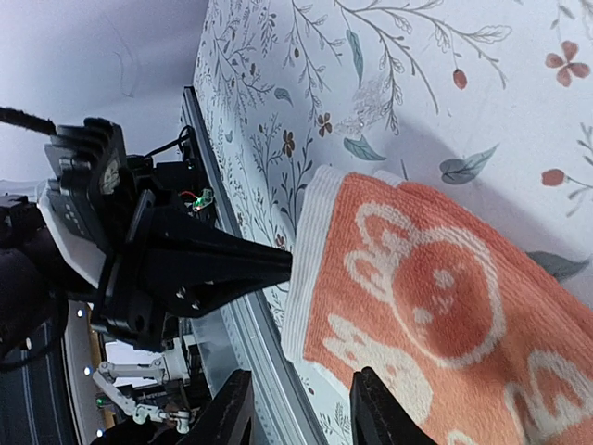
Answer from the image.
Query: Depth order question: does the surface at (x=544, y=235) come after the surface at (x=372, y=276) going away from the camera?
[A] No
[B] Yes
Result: A
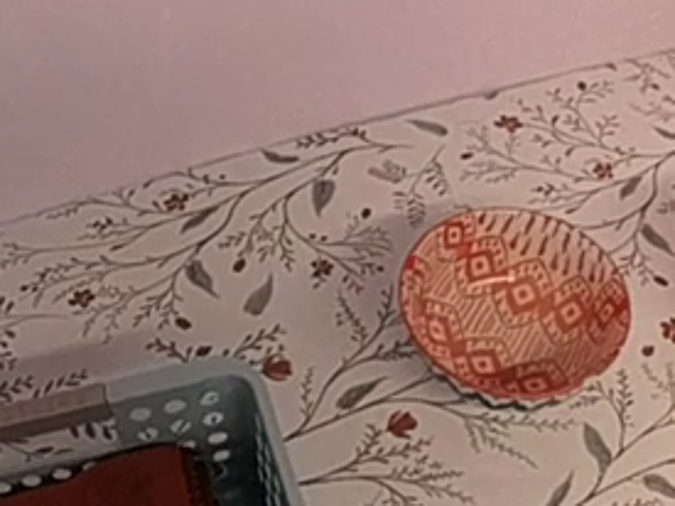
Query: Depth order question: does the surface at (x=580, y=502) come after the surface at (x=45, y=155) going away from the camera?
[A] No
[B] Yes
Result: A
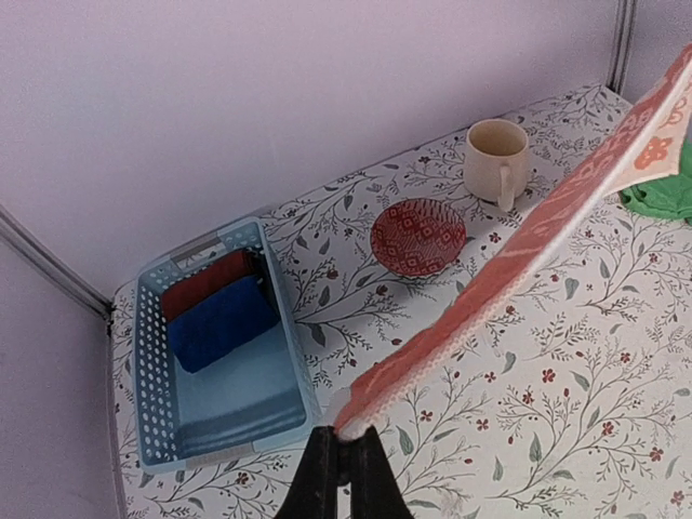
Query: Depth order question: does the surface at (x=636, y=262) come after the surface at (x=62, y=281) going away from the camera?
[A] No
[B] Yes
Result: A
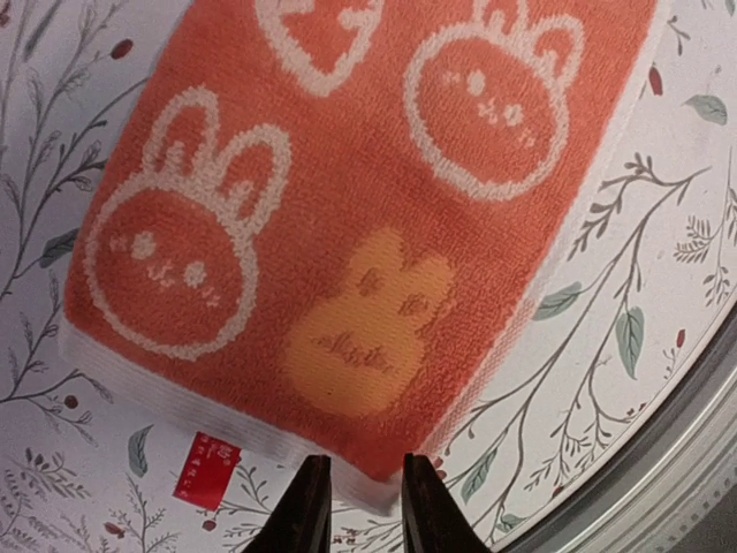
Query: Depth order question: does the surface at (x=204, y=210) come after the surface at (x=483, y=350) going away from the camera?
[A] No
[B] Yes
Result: A
